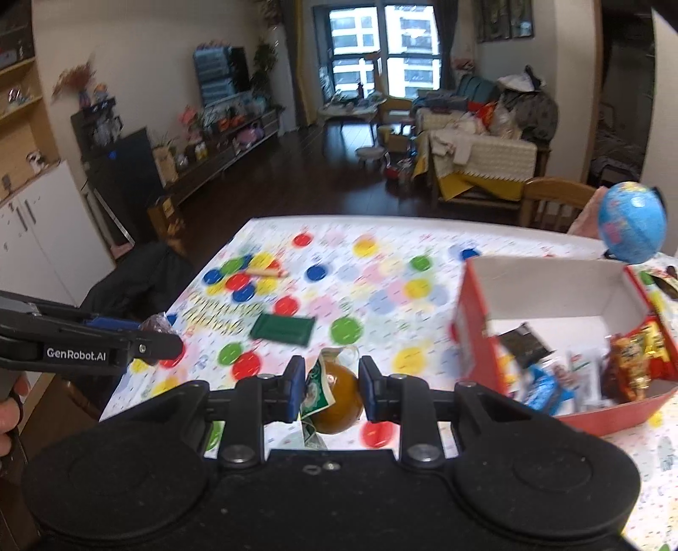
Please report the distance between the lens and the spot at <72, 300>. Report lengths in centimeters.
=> approx. 145.6 cm
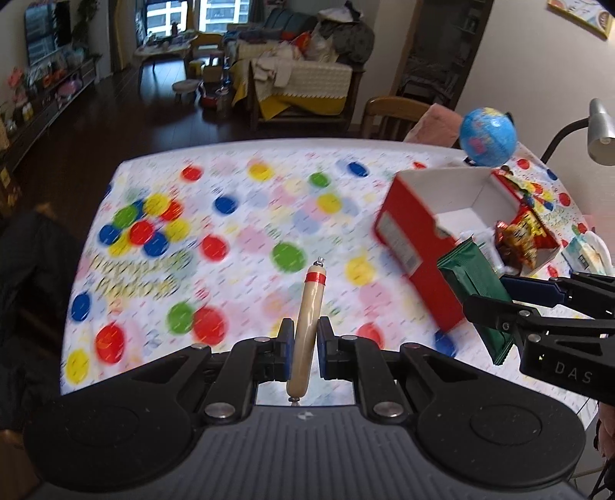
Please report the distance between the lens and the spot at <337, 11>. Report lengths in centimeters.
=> approx. 155.3 cm
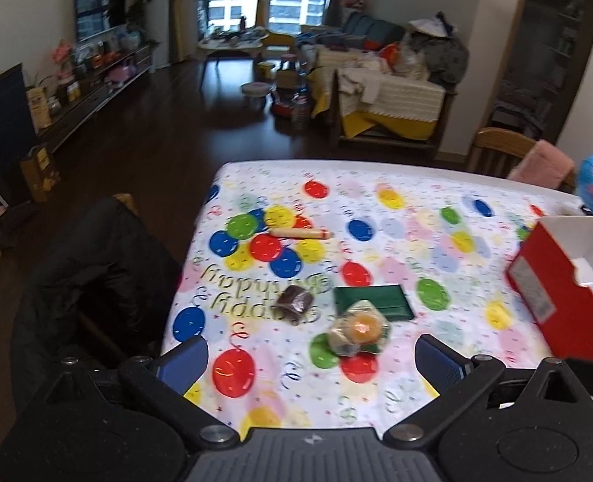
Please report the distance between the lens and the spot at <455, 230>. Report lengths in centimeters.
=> approx. 48.4 cm
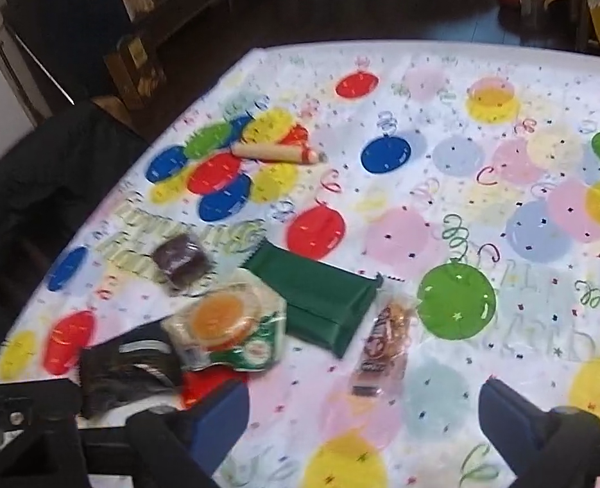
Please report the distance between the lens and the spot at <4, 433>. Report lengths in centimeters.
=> approx. 14.3 cm
